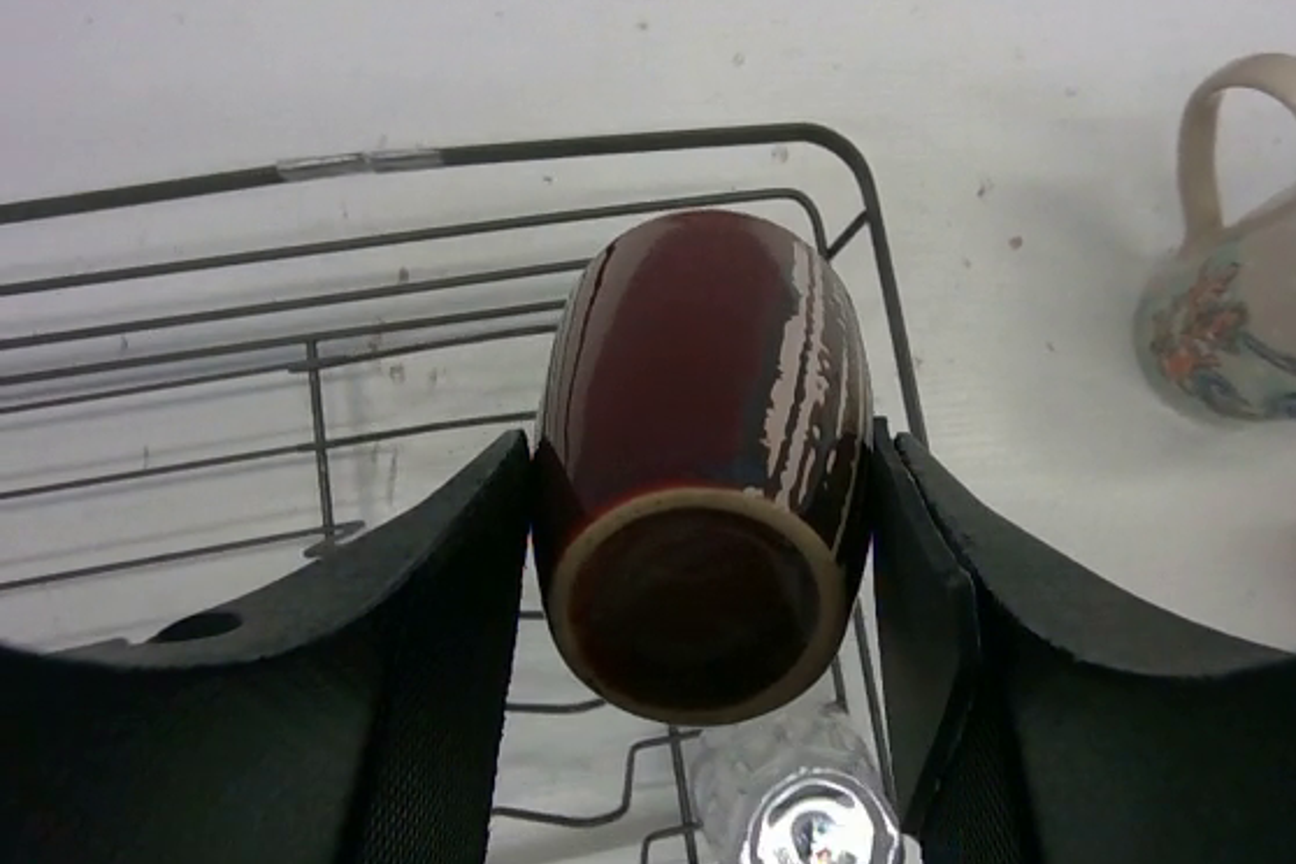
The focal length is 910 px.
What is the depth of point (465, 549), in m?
0.102
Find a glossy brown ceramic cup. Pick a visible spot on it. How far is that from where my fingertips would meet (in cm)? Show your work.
Where the fingertips would meet: at (707, 496), depth ~ 14.8 cm
Glossy brown ceramic cup: at (704, 421), depth ~ 12.6 cm
Forward = object depth - fingertip depth = 12.6 - 14.8 = -2.2 cm
Right of the fingertips ~ 0.1 cm
Down from the fingertips ~ -1.4 cm
Distance = sqrt(forward**2 + right**2 + down**2) = sqrt((-2.2)**2 + 0.1**2 + (-1.4)**2) = 2.6 cm
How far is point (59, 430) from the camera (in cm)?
33.7
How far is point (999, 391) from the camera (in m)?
0.376
